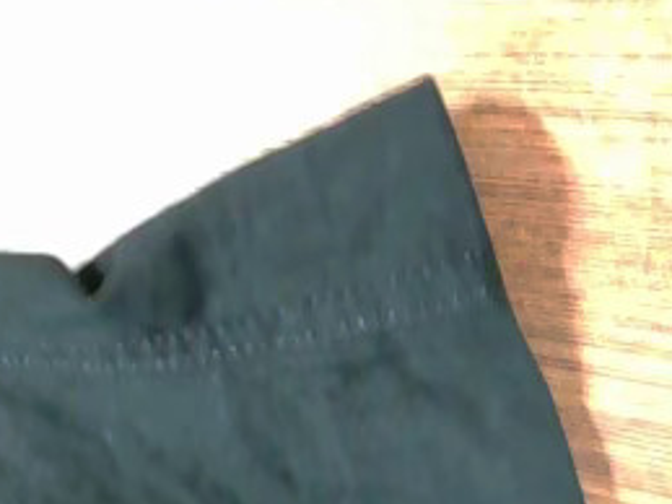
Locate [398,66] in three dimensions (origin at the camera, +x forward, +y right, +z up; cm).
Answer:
(18.1, 1.3, 3.9)

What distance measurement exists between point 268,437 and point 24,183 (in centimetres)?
9.4

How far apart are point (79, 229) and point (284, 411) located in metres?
0.072

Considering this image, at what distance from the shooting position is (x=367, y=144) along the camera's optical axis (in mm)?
168

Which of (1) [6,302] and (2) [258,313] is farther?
(1) [6,302]

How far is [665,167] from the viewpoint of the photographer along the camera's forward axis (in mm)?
161

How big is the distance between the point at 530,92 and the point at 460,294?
43 mm

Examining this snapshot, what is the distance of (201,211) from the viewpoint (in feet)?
0.570

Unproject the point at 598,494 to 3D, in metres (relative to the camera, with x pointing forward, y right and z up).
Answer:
(0.157, 0.048, -0.045)

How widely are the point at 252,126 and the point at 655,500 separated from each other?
0.366 feet

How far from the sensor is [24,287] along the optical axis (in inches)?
7.68

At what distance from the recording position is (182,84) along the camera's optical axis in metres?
0.198

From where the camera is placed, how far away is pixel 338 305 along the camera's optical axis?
0.555 ft

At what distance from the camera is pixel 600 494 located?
15.7 cm

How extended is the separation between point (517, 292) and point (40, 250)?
11.6 centimetres

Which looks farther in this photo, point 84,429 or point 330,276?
point 84,429

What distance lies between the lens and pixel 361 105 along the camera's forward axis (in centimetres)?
18.2

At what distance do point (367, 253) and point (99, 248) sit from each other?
2.78 inches

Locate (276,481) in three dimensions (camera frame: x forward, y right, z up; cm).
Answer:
(17.2, -1.3, -4.8)

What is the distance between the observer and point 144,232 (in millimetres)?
178

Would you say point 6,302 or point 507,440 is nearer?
point 507,440
